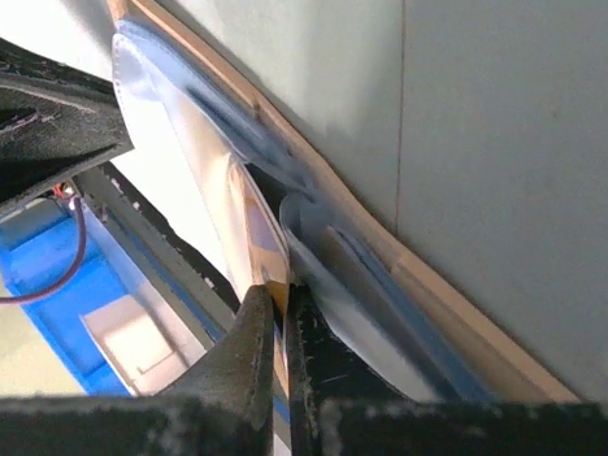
Query: For my depth test, please say which of the surface at (308, 94) and the surface at (39, 266) is the farther object.
Result: The surface at (39, 266).
Query: For my depth test, please say which of the surface at (533, 146) and the surface at (172, 61) is the farther object.
Result: The surface at (172, 61).
Query: For my depth test, please say which of the surface at (312, 156) and the surface at (503, 282) is the farther object.
Result: The surface at (312, 156).
